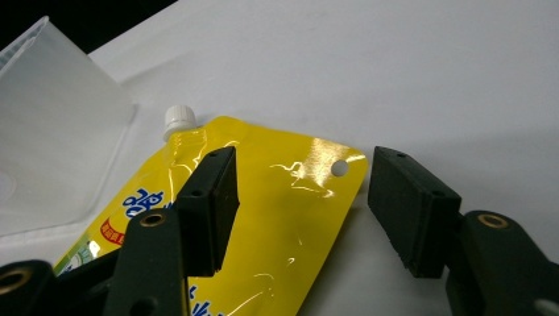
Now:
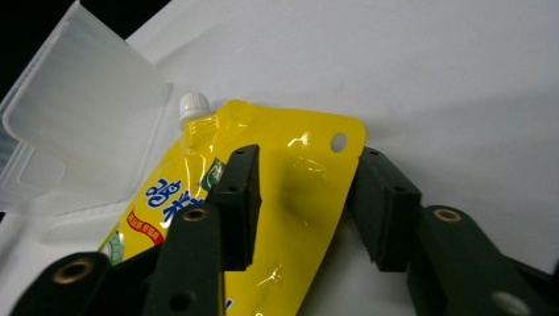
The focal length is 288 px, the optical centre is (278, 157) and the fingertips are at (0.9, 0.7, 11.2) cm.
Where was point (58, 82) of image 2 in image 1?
[17, 95]
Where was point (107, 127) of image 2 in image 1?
[66, 143]
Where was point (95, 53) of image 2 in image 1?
[60, 69]
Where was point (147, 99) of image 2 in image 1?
[110, 118]
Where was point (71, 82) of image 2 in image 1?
[32, 96]
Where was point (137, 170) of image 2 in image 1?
[95, 190]
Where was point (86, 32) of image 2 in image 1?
[52, 48]
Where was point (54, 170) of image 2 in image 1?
[4, 186]
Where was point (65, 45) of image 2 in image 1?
[29, 59]
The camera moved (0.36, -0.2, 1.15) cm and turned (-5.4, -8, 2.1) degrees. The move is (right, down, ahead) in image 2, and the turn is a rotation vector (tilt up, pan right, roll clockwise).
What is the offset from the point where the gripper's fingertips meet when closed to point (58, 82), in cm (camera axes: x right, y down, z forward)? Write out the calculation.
Same point in image 1: (17, 95)
Lens distortion: small
Without the rotation = (17, 95) rotated by (5.4, 8, -2.1) degrees = (76, 82)
Shift in x = 76 - 58 = 18 px
Pixels from centre = 76 - 278 = -202 px
Depth = (focal length × move right - pixels from centre × move ahead) / shift = (288 × 0.36 - (-202) × 1.15) / 18 = (103.68 - (-232.3)) / 18 = 335.98 / 18 = 18.7 cm
Right of the camera ≈ -14.5 cm
Down from the camera ≈ -5.0 cm
Offset = (right, down, depth) - fingertips = (-14.5, -5.0, 18.7) - (0.9, 0.7, 11.2) = (-15.4, -5.7, 7.5) cm
Between the fingers? no
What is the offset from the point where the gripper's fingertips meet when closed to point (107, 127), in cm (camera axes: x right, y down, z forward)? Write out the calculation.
Same point in image 1: (66, 143)
Lens distortion: small
Without the rotation = (66, 143) rotated by (5.4, 8, -2.1) degrees = (120, 124)
Shift in x = 120 - 107 = 13 px
Pixels from centre = 120 - 278 = -158 px
Depth = (focal length × move right - pixels from centre × move ahead) / shift = (288 × 0.36 - (-158) × 1.15) / 13 = (103.68 - (-181.7)) / 13 = 285.38 / 13 = 22.0 cm
Right of the camera ≈ -13.2 cm
Down from the camera ≈ -2.4 cm
Offset = (right, down, depth) - fingertips = (-13.2, -2.4, 22.0) - (0.9, 0.7, 11.2) = (-14.1, -3.1, 10.8) cm
Between the fingers? no
